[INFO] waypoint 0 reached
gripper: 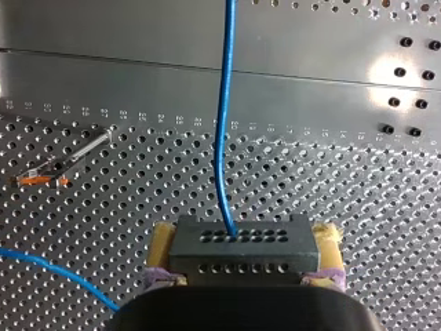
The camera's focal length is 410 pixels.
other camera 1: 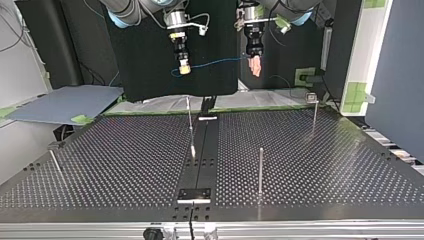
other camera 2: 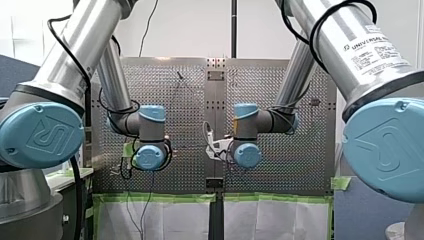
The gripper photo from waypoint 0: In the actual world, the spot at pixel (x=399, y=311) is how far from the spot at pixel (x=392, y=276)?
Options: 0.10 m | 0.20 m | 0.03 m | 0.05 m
0.05 m
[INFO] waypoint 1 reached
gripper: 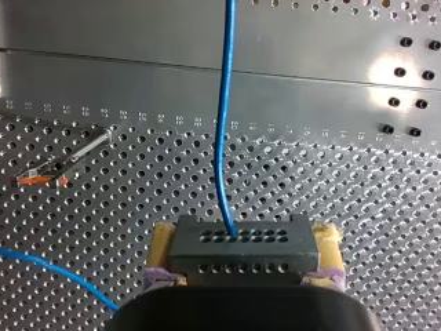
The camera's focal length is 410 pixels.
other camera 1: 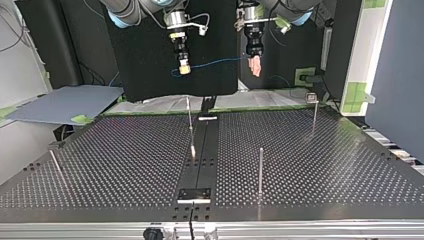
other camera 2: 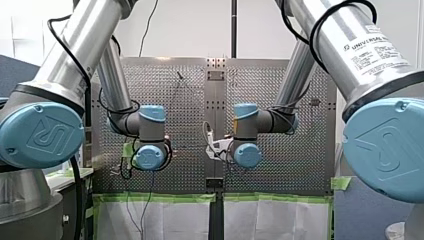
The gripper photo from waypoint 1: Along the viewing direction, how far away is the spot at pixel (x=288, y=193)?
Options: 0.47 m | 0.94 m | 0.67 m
0.47 m
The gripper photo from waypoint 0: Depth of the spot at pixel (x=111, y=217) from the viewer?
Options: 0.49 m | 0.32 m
0.49 m
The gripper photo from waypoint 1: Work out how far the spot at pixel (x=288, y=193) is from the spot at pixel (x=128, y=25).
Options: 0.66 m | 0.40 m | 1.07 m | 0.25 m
0.25 m
